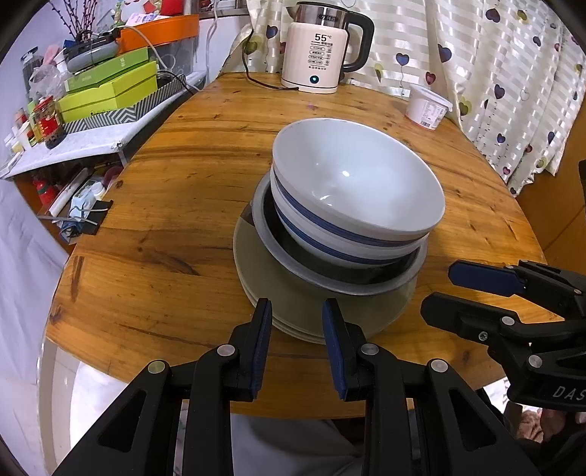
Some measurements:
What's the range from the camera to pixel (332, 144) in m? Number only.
0.164
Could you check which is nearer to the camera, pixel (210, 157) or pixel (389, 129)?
pixel (210, 157)
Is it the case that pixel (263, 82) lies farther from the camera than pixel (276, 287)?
Yes
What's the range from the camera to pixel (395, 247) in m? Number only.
0.110
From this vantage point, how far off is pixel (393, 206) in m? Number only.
0.158
